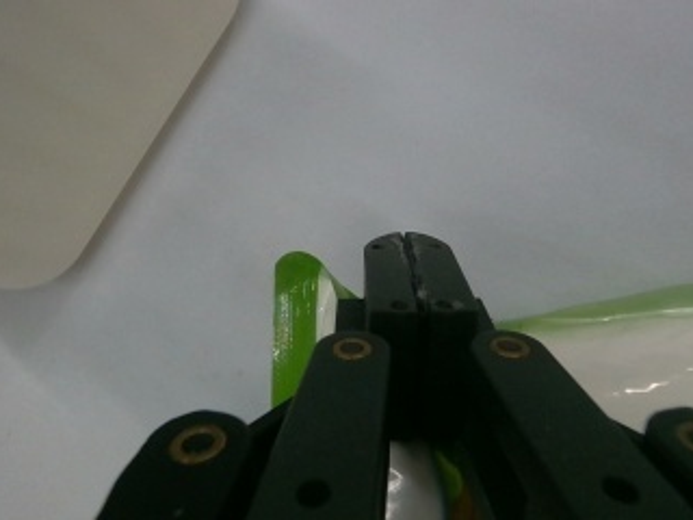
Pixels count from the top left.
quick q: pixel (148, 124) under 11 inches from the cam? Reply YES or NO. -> YES
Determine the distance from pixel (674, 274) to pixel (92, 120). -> Approx. 5.9 inches
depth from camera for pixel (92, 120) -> Approx. 5.1 inches
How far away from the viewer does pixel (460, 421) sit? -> Approx. 3.2 inches
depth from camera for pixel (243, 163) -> Approx. 5.9 inches
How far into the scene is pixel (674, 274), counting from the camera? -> Approx. 4.0 inches
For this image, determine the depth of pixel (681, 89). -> Approx. 4.4 inches
